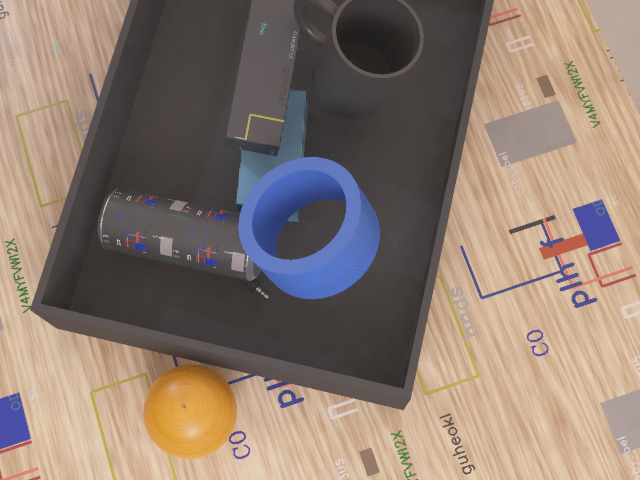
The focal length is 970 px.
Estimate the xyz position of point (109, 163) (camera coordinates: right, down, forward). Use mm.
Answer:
(-183, -67, 840)

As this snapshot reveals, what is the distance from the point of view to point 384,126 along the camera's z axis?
86.2 cm

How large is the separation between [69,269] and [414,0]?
39.7cm

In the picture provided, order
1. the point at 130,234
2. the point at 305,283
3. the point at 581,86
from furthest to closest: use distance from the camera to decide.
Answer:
1. the point at 581,86
2. the point at 130,234
3. the point at 305,283

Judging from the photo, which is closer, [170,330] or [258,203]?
[258,203]

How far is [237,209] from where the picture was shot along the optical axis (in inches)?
33.15

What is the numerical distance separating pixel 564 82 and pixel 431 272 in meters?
0.249

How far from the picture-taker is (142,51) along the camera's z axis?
862 millimetres

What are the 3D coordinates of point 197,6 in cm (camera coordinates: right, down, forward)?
(-11.4, -21.7, 89.8)

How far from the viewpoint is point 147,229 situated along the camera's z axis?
780 millimetres

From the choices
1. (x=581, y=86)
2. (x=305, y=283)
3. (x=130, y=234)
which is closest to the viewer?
(x=305, y=283)

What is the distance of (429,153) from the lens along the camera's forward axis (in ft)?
2.804

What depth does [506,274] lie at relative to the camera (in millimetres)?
826

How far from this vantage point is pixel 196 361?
0.808 metres

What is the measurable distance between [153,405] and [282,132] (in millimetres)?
251

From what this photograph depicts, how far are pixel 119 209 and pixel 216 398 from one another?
17.5 cm

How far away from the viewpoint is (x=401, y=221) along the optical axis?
837 millimetres

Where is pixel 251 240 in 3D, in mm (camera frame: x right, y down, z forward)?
(-52, 0, 727)

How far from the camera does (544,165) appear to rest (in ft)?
2.801

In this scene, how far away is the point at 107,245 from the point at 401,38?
293 mm

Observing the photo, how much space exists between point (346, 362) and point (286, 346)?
0.052 m

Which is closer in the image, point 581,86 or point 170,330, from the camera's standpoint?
point 170,330

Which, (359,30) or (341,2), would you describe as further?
(341,2)
